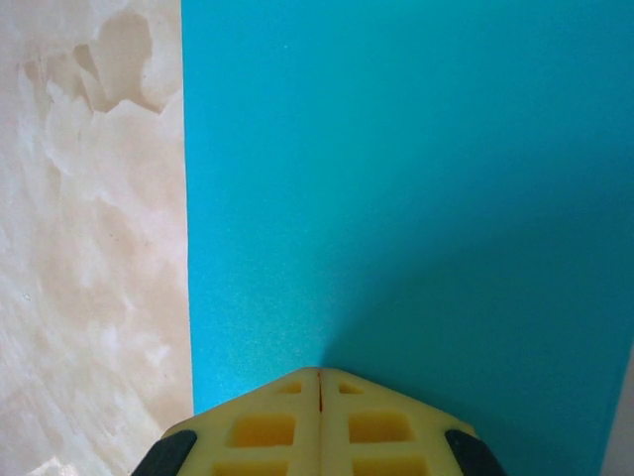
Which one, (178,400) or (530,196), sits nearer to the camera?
(530,196)

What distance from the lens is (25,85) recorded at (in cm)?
14.6

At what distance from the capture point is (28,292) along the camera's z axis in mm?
181

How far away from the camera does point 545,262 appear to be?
0.201 ft

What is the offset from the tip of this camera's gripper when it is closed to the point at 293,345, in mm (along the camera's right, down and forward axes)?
(-6, -11, 0)

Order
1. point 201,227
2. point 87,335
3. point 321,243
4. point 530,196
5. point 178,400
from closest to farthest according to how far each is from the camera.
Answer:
point 530,196
point 321,243
point 201,227
point 178,400
point 87,335

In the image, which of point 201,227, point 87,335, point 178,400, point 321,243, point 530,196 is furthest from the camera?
point 87,335

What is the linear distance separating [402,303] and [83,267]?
0.128 meters

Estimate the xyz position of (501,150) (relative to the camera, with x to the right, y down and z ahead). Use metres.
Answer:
(0.029, -0.015, 0.062)

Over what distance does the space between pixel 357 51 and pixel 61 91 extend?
0.115 metres

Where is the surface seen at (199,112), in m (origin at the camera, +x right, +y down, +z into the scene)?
(-0.030, -0.033, 0.098)

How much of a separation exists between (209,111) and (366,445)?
0.264 ft

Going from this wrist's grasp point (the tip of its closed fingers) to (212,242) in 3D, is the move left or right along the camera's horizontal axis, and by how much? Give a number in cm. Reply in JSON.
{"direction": "left", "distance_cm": 2.8}

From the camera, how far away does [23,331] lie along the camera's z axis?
19.3cm

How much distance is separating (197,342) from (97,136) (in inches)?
2.94

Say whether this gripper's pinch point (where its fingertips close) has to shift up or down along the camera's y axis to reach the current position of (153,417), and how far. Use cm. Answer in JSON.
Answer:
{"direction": "down", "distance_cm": 2.8}

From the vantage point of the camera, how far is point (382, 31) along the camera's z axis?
69mm

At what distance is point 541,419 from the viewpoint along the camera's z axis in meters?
0.066

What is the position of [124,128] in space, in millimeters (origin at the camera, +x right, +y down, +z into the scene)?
(-59, -35, 118)

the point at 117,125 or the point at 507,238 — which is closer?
the point at 507,238

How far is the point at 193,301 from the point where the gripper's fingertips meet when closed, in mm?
46

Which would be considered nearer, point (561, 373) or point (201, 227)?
point (561, 373)

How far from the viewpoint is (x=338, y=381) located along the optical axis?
83 millimetres

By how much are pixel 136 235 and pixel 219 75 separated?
6.1cm

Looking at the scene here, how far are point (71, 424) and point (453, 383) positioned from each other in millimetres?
188

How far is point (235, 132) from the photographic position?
9.2 cm

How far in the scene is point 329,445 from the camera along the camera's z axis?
0.198 feet
